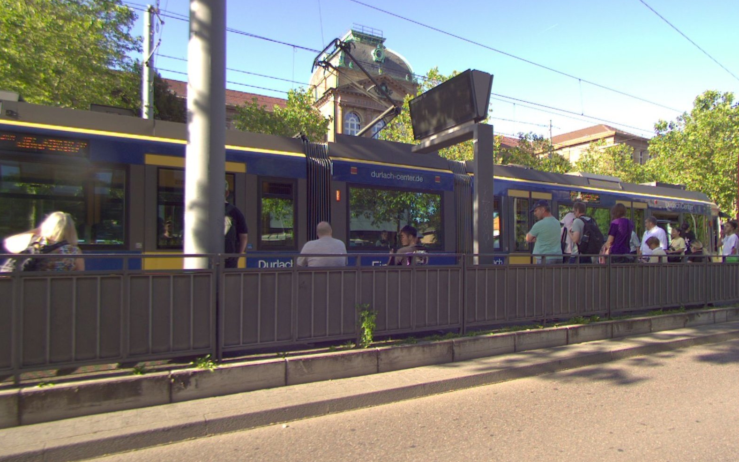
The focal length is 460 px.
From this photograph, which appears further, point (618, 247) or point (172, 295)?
point (618, 247)

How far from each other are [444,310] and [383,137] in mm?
5217

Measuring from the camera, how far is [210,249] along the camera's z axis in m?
4.43

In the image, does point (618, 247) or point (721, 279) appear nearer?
point (618, 247)

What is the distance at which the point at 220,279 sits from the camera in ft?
14.0

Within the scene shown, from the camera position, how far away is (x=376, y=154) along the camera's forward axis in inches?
375

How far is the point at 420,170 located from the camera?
9.78 metres

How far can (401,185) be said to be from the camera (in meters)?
9.56

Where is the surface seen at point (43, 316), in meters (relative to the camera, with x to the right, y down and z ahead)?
(-2.48, 0.63, 3.63)

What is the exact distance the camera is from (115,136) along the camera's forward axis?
23.6ft

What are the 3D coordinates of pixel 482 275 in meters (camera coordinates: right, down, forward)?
(1.43, 0.53, 5.74)

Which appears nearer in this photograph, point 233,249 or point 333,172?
point 233,249

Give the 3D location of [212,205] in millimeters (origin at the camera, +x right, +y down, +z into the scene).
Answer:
(-1462, -222, 4388)

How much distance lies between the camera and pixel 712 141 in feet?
100

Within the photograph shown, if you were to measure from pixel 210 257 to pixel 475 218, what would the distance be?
355 centimetres

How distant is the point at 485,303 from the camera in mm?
5777

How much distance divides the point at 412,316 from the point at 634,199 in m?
11.2

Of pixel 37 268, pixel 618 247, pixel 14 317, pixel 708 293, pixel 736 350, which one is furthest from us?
pixel 708 293

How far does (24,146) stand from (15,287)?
4059 mm

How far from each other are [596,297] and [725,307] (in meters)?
3.55

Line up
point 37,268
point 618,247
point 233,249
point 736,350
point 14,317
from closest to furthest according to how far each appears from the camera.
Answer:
point 14,317
point 37,268
point 233,249
point 736,350
point 618,247

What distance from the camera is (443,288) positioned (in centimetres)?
544

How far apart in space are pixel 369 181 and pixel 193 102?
5104 mm
